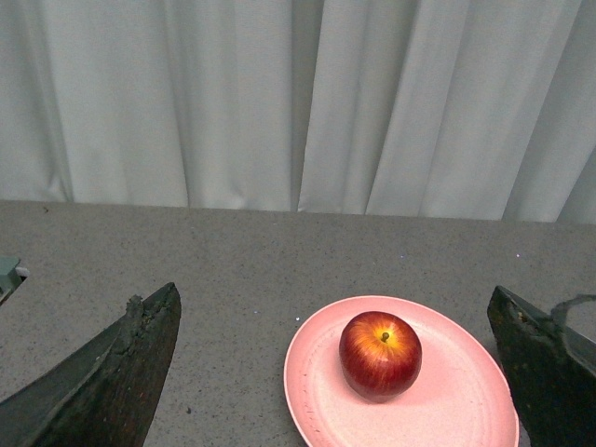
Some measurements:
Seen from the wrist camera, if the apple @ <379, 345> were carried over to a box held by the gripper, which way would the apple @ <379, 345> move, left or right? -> Left
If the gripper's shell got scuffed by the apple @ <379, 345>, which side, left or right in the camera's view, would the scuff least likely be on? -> Left
